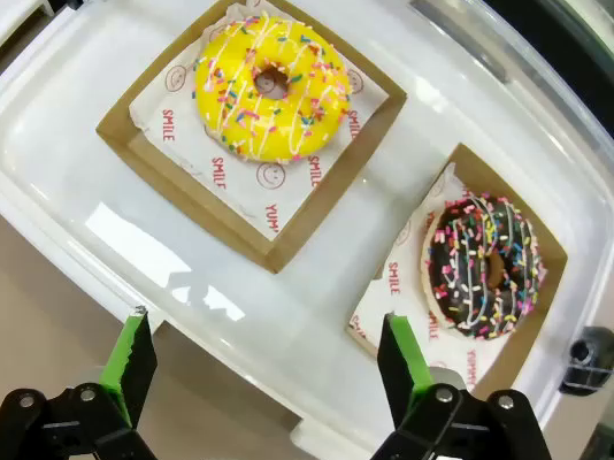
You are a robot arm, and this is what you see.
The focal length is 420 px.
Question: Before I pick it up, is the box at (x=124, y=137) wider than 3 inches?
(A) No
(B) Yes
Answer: B

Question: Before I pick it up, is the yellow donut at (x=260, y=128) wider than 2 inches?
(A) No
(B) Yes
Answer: B

